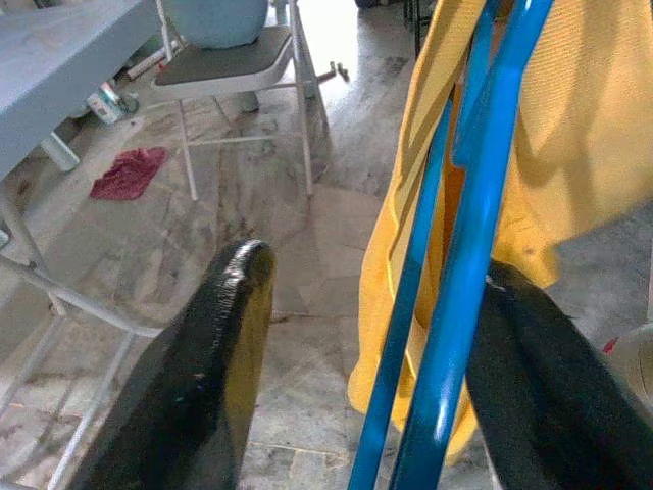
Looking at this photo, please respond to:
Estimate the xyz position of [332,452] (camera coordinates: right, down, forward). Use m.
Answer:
(0.000, 0.417, 0.829)

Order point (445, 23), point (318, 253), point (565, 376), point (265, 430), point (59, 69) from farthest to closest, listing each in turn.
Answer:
point (318, 253) → point (265, 430) → point (59, 69) → point (445, 23) → point (565, 376)

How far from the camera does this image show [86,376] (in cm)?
101.6

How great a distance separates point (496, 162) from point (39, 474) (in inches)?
45.52

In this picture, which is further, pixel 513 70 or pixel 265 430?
pixel 265 430

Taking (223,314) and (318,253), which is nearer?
(223,314)

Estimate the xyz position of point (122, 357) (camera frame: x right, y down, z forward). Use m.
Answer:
(-0.463, 0.253, 0.917)

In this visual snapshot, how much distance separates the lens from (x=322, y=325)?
3.305ft

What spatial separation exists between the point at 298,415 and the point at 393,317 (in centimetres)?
84.1

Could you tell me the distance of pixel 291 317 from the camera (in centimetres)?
103.2

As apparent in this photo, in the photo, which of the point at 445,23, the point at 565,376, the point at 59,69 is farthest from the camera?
the point at 59,69

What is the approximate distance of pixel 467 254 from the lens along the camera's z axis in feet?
0.231

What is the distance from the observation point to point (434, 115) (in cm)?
12.4

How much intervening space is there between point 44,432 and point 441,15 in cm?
118.4

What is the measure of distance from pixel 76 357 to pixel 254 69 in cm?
86.9

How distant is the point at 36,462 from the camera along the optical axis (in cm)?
90.0

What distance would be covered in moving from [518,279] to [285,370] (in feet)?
3.030

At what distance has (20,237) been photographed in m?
0.750

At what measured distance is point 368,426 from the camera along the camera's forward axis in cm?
10.8

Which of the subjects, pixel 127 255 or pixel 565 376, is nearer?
pixel 565 376

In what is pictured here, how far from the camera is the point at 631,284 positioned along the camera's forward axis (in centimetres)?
95.4

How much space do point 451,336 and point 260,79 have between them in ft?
3.692

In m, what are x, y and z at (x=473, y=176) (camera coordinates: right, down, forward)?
(0.025, -0.012, 0.074)
